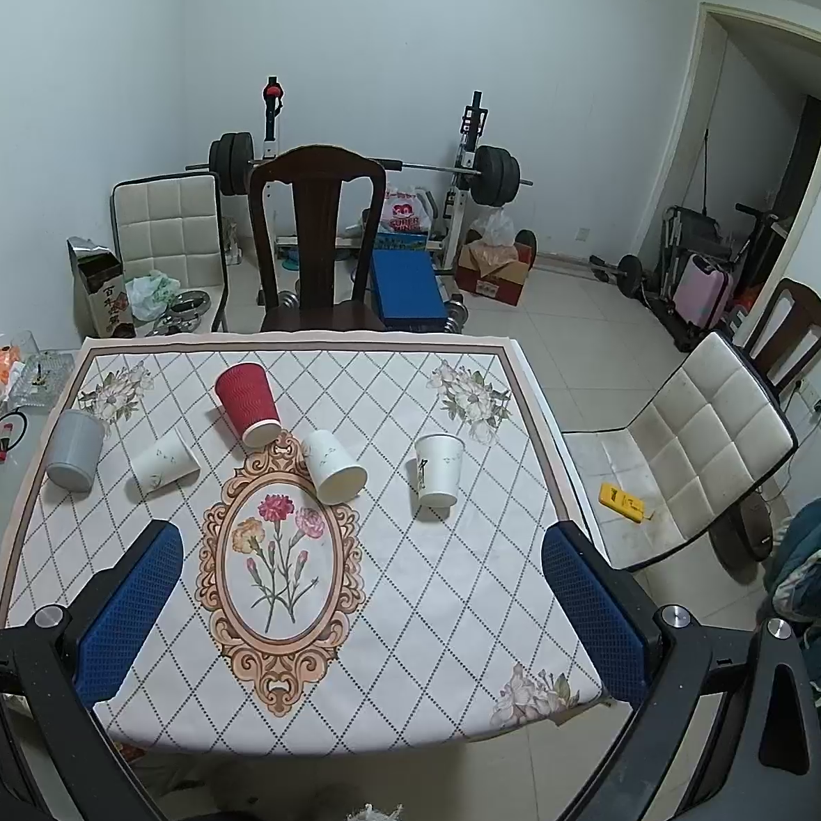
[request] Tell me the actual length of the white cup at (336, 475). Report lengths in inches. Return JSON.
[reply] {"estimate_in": 4.1}
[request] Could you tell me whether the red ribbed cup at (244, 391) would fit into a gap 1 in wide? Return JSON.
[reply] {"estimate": false}
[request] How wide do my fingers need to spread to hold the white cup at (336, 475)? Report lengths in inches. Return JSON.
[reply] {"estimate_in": 2.3}
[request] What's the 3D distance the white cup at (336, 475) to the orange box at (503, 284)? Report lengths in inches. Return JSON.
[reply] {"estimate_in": 77.7}
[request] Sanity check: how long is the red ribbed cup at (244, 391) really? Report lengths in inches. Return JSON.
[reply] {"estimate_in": 4.9}
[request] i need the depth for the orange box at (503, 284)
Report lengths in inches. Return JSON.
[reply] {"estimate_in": 86.3}
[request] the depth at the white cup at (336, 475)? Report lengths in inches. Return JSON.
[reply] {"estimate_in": 21.4}
